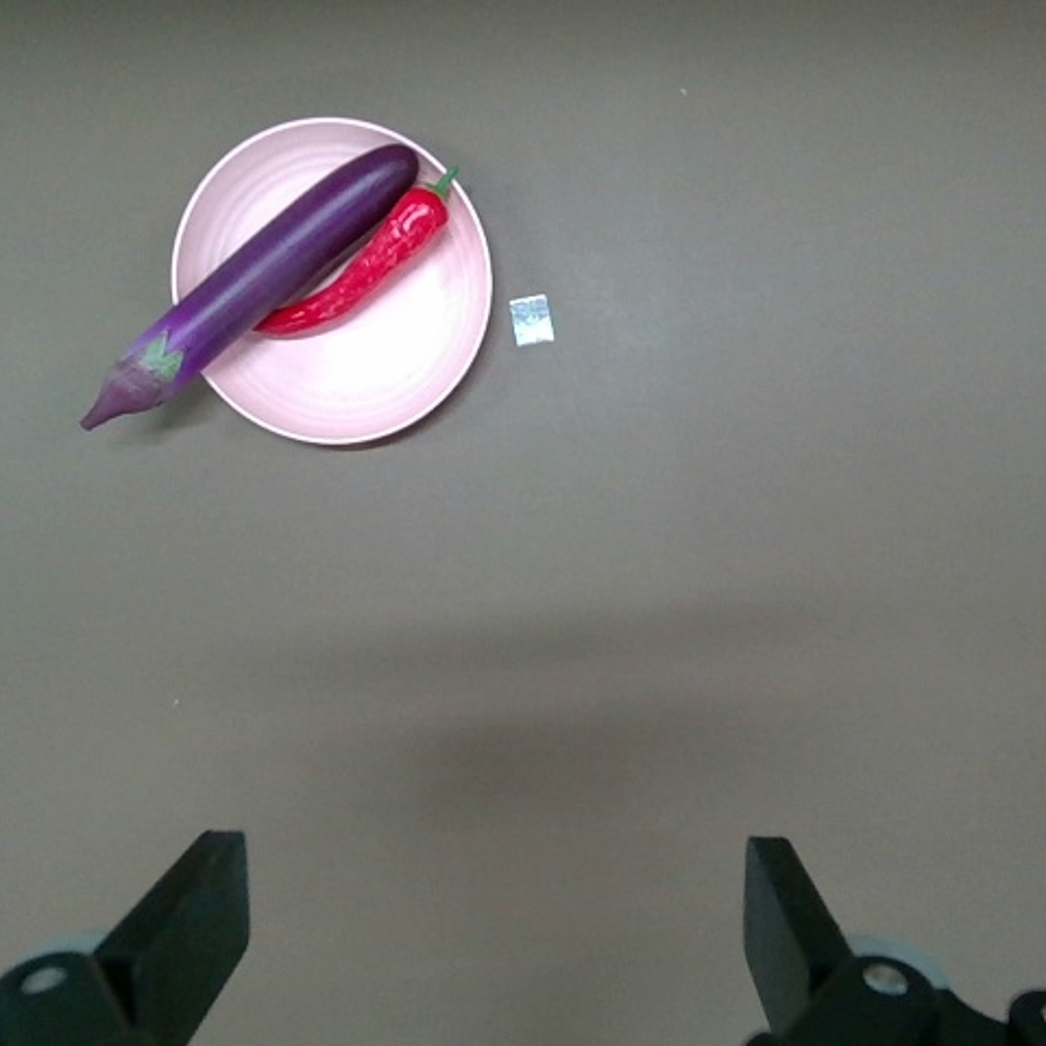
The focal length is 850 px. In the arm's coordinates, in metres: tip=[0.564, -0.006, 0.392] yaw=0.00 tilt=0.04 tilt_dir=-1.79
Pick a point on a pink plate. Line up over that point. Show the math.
Pink plate: pixel (351, 382)
Where the gripper would land: (543, 553)
Offset right in the image ≈ -0.123 m
Offset up in the image ≈ 0.113 m
Image right, in the arm's axes = (cos(yaw), sin(yaw)) = (cos(0.00), sin(0.00)) = (1.000, 0.000)
Image up, in the arm's axes = (-sin(yaw), cos(yaw)) = (0.000, 1.000)
Move = offset right × image right + offset up × image up = -0.123 × (1.000, 0.000) + 0.113 × (0.000, 1.000) = (-0.123, 0.113) m
Goal = tip + move = (0.564, -0.006) + (-0.123, 0.113) = (0.441, 0.107) m
Distance to move = √((-0.123)² + 0.113²) = 0.167 m
Already lined up (within 0.02 m)? 0.167 ≥ 0.02, so no
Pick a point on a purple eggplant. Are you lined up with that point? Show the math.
Purple eggplant: pixel (308, 238)
Where the gripper would land: (543, 553)
Offset right in the image ≈ -0.137 m
Offset up in the image ≈ 0.197 m
Image right, in the arm's axes = (cos(yaw), sin(yaw)) = (cos(0.00), sin(0.00)) = (1.000, 0.000)
Image up, in the arm's axes = (-sin(yaw), cos(yaw)) = (0.000, 1.000)
Move = offset right × image right + offset up × image up = -0.137 × (1.000, 0.000) + 0.197 × (0.000, 1.000) = (-0.137, 0.197) m
Goal = tip + move = (0.564, -0.006) + (-0.137, 0.197) = (0.427, 0.191) m
Distance to move = √((-0.137)² + 0.197²) = 0.240 m
Lined up (within 0.02 m)? 0.240 ≥ 0.02, so no
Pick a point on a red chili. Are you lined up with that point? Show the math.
Red chili: pixel (419, 216)
Where the gripper would land: (543, 553)
Offset right in the image ≈ -0.072 m
Offset up in the image ≈ 0.211 m
Image right, in the arm's axes = (cos(yaw), sin(yaw)) = (cos(0.00), sin(0.00)) = (1.000, 0.000)
Image up, in the arm's axes = (-sin(yaw), cos(yaw)) = (0.000, 1.000)
Move = offset right × image right + offset up × image up = -0.072 × (1.000, 0.000) + 0.211 × (0.000, 1.000) = (-0.072, 0.211) m
Goal = tip + move = (0.564, -0.006) + (-0.072, 0.211) = (0.492, 0.205) m
Distance to move = √((-0.072)² + 0.211²) = 0.223 m
Lined up (within 0.02 m)? 0.223 ≥ 0.02, so no
